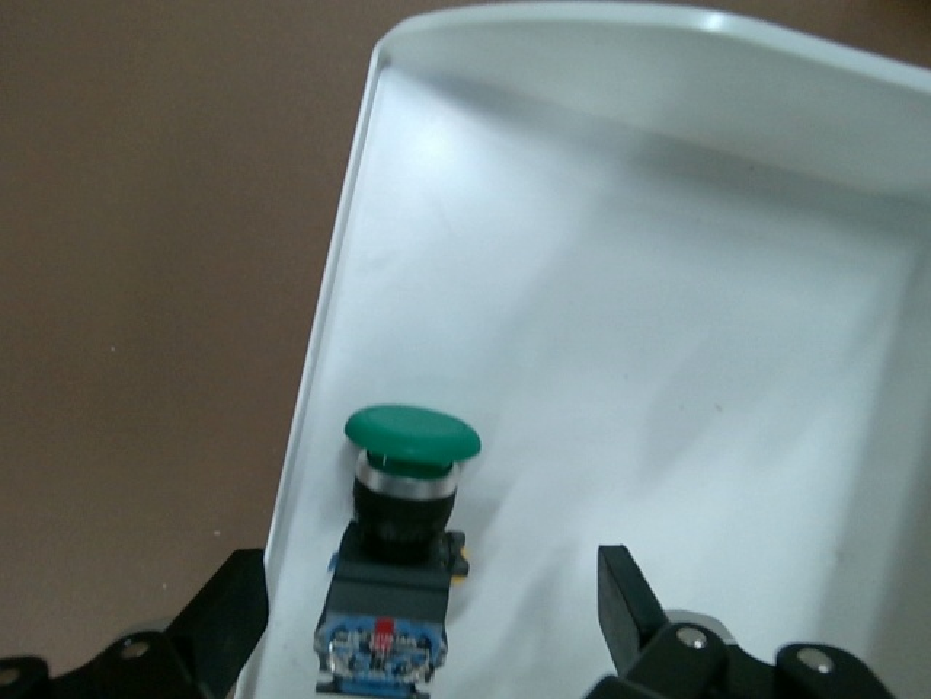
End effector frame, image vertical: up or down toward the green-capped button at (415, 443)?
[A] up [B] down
[A]
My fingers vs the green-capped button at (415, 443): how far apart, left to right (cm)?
0.3cm to the left
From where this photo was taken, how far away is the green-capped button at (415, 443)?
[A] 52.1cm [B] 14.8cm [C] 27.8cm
[B]
